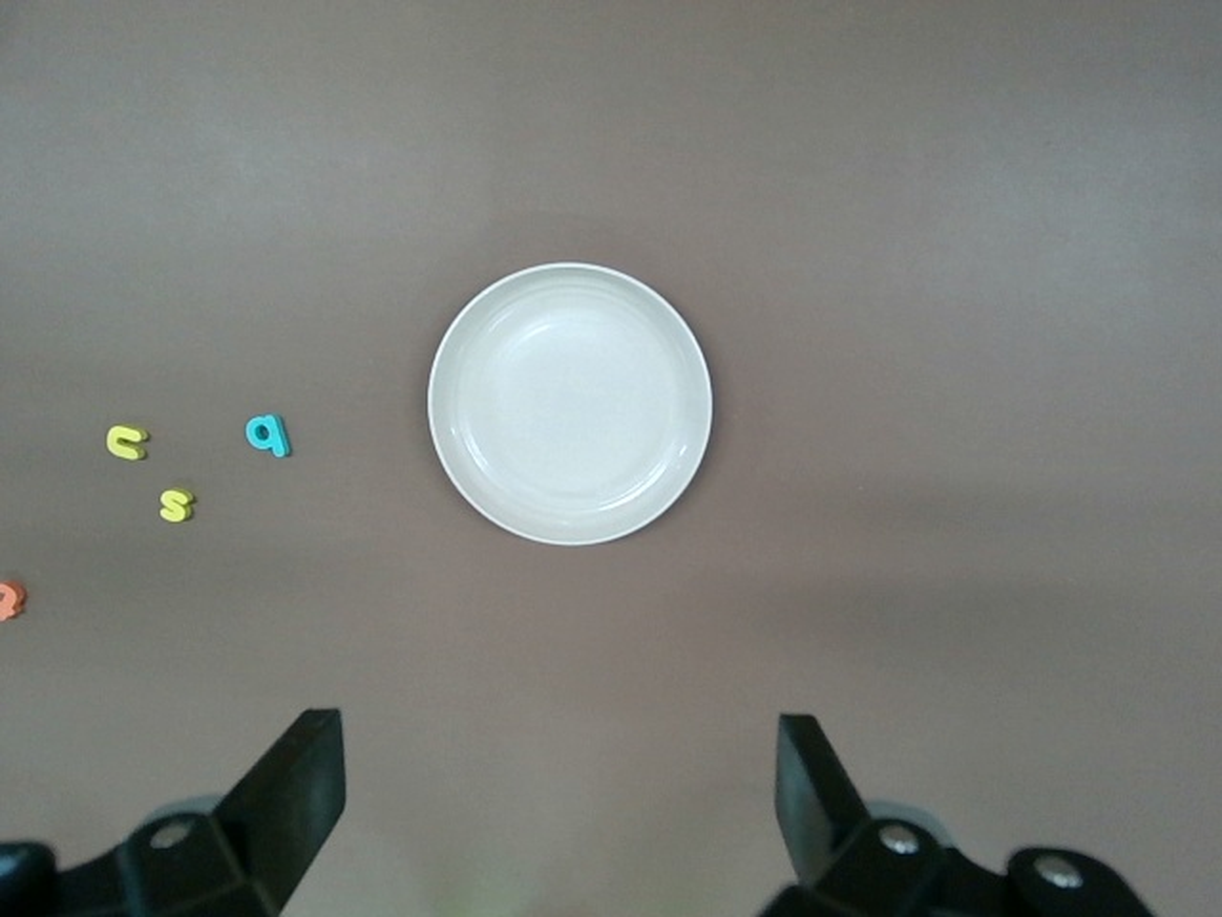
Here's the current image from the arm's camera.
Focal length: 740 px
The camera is 537 mm above the table.
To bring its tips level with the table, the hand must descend 389 mm.
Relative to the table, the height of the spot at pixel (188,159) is 0 mm.
